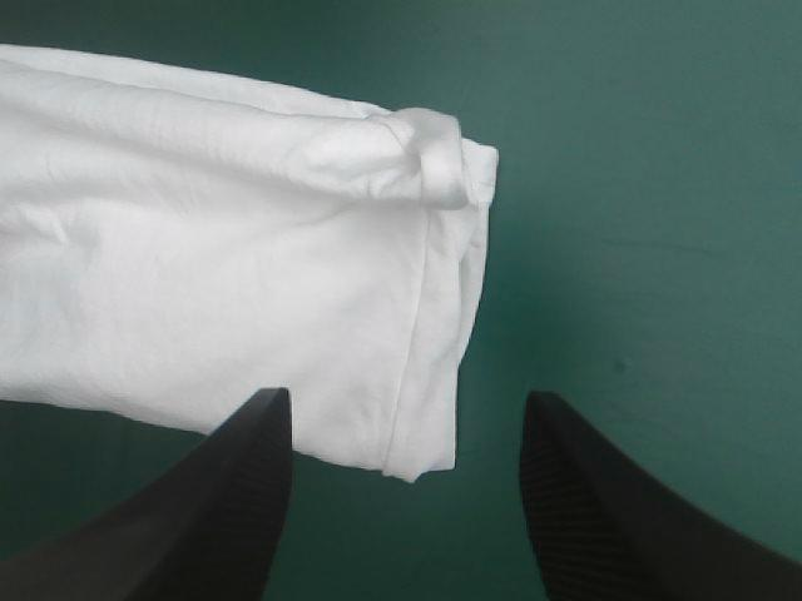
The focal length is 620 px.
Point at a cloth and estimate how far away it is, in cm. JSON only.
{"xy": [218, 237], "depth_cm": 25.3}
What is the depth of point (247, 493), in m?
0.092
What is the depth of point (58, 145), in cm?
26.7
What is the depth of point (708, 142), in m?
0.224
